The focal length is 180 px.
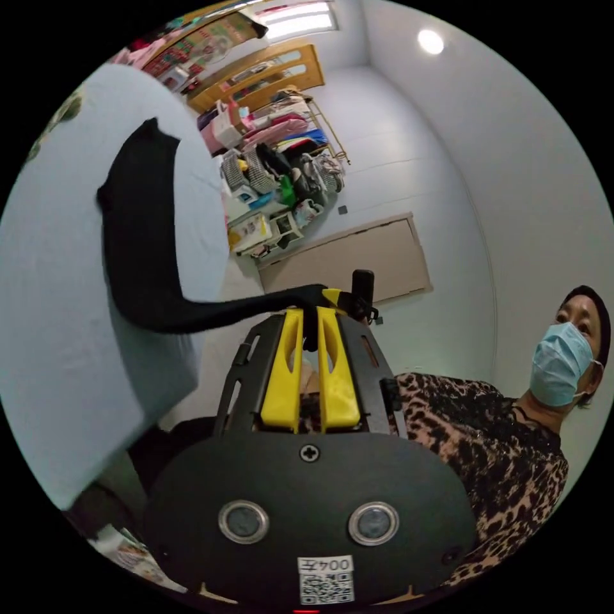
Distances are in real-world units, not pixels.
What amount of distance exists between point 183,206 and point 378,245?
2.044 meters

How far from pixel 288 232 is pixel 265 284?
2.749ft

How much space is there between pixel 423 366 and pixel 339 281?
5.418ft

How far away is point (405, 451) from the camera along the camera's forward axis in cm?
4.3

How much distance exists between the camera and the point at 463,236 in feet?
5.607

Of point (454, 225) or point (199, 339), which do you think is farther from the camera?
point (454, 225)

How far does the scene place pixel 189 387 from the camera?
36.2cm

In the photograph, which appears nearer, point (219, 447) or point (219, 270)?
point (219, 447)

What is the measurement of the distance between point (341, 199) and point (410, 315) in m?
1.692

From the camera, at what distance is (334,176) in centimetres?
159.8

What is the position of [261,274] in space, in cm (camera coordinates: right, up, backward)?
(-67.9, 53.9, -242.5)

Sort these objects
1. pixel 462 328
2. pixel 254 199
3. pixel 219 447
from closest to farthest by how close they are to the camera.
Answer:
pixel 219 447, pixel 254 199, pixel 462 328

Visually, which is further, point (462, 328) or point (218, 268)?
point (462, 328)

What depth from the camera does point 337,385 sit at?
7.4cm

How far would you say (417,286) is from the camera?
198.9 centimetres

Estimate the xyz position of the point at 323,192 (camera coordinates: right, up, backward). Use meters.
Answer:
(0.138, 1.316, -1.730)

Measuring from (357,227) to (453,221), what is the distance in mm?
1304

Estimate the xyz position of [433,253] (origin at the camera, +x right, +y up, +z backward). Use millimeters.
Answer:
(1510, 729, -1857)

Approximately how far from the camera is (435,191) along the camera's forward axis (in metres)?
1.678

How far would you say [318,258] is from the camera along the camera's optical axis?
221.0 centimetres

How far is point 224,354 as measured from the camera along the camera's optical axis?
4.811 feet

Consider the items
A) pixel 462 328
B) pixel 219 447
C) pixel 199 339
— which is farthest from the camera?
pixel 462 328

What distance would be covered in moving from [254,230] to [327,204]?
977 millimetres
